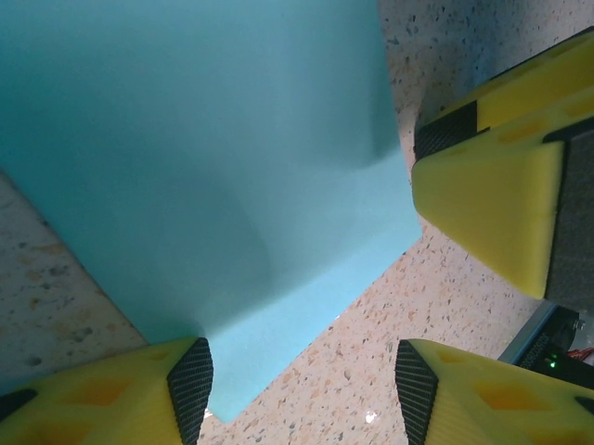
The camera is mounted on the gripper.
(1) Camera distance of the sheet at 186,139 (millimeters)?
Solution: 77
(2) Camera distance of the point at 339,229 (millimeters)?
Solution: 116
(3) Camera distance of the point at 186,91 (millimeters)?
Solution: 75
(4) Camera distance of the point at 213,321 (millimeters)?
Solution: 93
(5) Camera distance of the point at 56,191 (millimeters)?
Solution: 65
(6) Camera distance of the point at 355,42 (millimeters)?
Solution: 100
